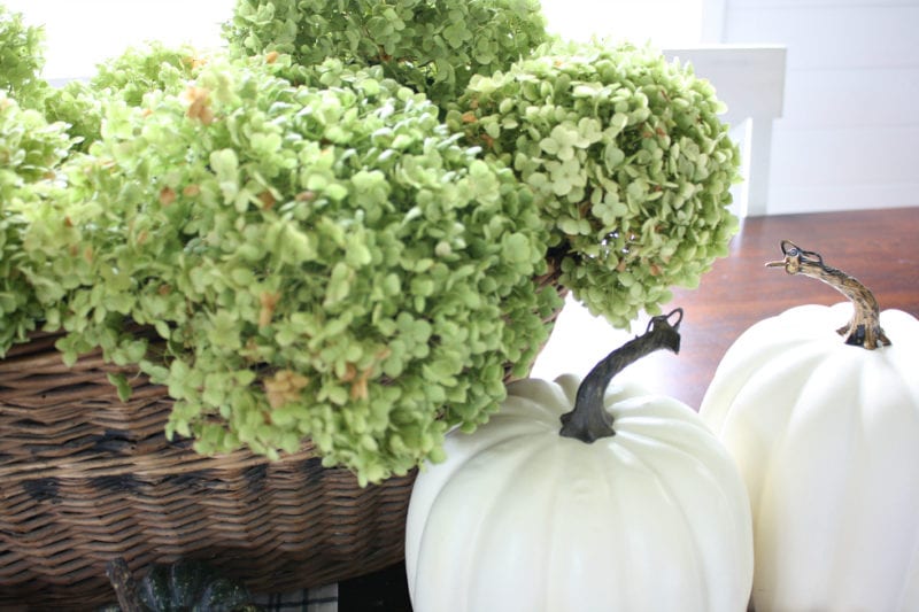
the green hydrangea bloom at (299,265) width estimate	24cm
far object the green hydrangea bloom at (299,265) vs the dark gourd	The dark gourd
depth reading for the pumpkin stem at (608,368)	76cm
